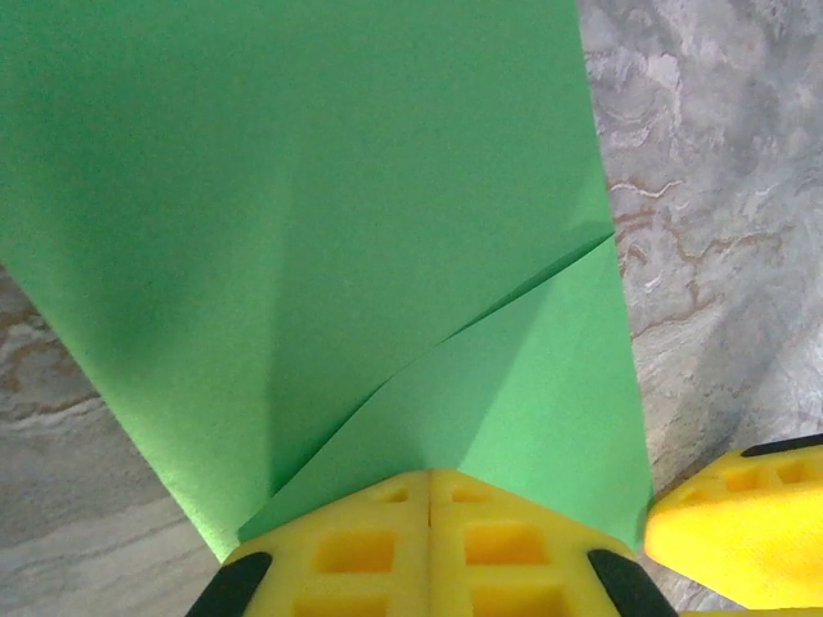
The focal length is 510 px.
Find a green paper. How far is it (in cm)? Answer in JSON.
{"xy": [264, 199], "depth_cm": 6.7}
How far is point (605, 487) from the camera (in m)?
0.13
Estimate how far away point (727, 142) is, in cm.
13.4
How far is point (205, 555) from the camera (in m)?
0.07
